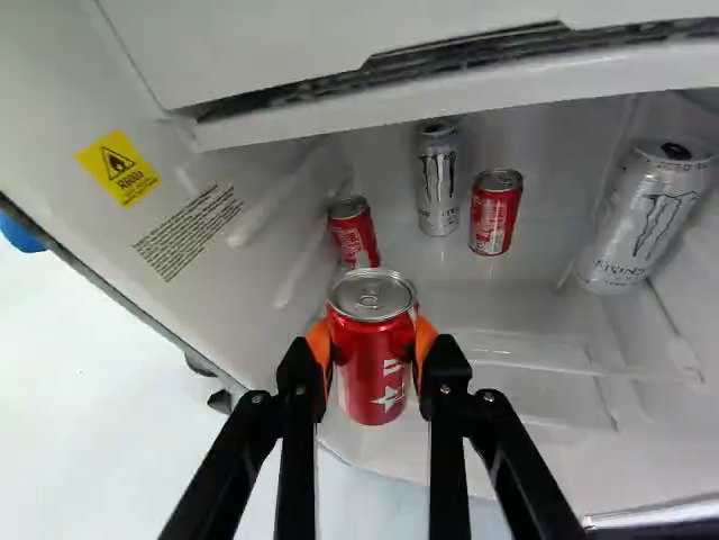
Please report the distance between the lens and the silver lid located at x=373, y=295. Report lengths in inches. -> 7.1 inches
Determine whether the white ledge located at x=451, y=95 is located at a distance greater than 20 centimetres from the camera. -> no
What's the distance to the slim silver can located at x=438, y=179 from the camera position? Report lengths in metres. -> 0.368 metres
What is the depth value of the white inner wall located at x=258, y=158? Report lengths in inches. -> 9.3 inches
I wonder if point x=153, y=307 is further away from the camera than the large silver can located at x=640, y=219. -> no
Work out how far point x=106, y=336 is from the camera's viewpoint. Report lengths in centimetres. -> 104.7 centimetres
